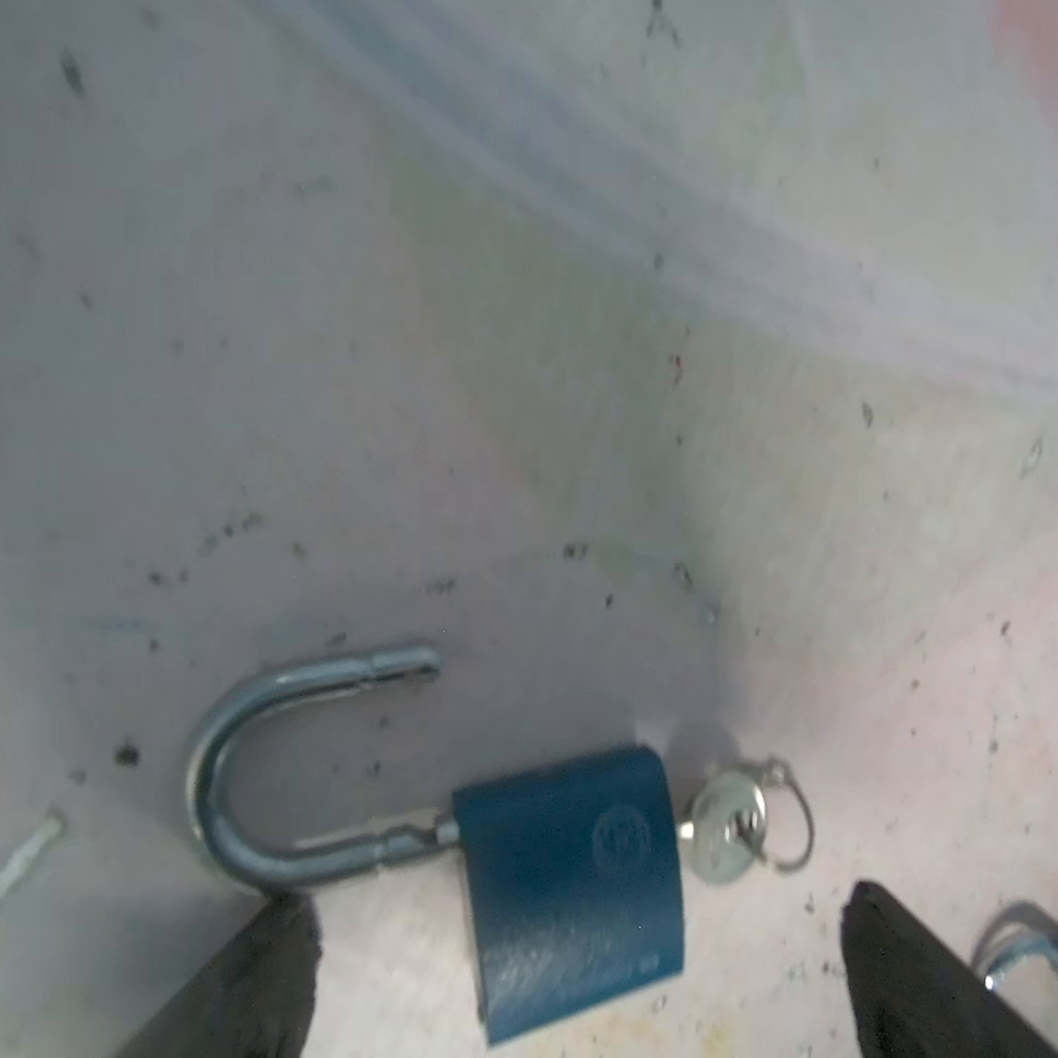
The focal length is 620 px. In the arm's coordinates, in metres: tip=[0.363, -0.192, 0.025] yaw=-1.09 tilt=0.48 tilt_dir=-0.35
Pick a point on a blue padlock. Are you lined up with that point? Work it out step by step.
Blue padlock: at (563, 837)
Where the gripper would land: (559, 901)
Error right in the image ≈ 0.002 m
Error up in the image ≈ 0.009 m
Image right, in the arm's axes = (cos(yaw), sin(yaw)) = (cos(-1.09), sin(-1.09)) = (0.462, -0.887)
Image up, in the arm's axes = (-sin(yaw), cos(yaw)) = (0.887, 0.462)
Move = error right × image right + error up × image up = 0.002 × (0.462, -0.887) + 0.009 × (0.887, 0.462) = (0.009, 0.002) m
New position = tip + move = (0.363, -0.192) + (0.009, 0.002) = (0.372, -0.190) m
Distance to move = √(0.009² + 0.002²) = 0.009 m
Lined up (within 0.02 m)? 0.009 < 0.02, so yes
